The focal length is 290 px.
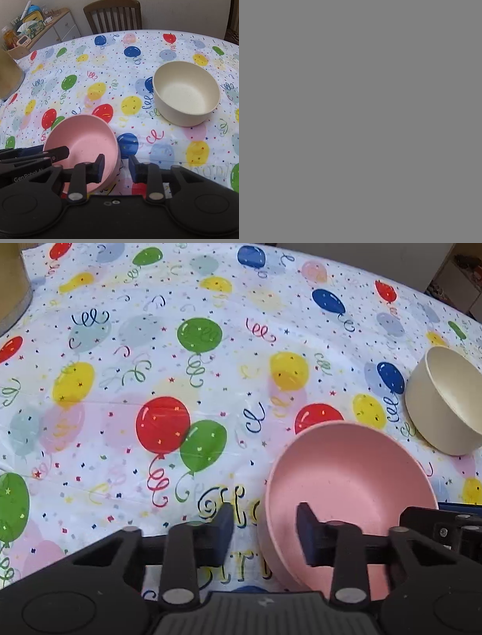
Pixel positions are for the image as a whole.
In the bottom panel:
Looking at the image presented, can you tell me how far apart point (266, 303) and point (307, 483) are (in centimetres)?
22.0

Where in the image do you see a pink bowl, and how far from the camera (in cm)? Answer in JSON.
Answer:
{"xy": [351, 476], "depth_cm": 19.5}

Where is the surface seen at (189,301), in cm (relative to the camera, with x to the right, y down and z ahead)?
(-5.9, -14.9, 29.3)

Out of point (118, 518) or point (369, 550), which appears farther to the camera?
point (118, 518)

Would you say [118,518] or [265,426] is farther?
[265,426]

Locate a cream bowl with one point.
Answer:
(454,400)

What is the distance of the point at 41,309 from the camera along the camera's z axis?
26.5cm

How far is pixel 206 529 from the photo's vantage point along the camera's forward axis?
102 mm

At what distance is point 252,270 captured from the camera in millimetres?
341

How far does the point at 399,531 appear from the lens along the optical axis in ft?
0.292

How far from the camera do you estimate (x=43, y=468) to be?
0.603 feet

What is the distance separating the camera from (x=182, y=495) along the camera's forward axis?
0.630 ft

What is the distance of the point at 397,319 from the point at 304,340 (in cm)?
18.4

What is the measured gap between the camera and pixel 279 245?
93.8 cm

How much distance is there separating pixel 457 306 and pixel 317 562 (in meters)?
3.009

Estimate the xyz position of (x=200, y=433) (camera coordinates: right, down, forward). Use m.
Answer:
(-0.030, -0.004, 0.217)

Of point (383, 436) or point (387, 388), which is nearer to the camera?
point (383, 436)

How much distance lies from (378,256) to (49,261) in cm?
115.0

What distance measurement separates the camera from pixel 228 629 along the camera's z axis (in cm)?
5.0
